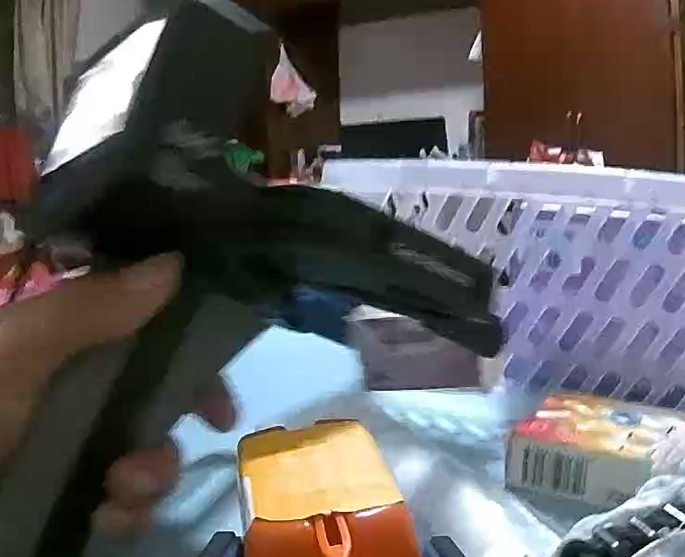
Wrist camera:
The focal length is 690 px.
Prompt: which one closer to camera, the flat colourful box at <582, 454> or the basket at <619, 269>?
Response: the flat colourful box

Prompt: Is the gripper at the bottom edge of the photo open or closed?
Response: Open, jaws apart

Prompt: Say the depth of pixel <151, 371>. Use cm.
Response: ~20.4 cm

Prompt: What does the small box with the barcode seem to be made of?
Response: It seems to be made of thin cardboard.

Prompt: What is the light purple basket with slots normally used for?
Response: It is normally used for holding and carrying things such as laundry or household items.

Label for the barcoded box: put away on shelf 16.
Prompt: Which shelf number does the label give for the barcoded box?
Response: The label says the box goes on shelf 16.

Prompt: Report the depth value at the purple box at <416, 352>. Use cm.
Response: ~31.1 cm

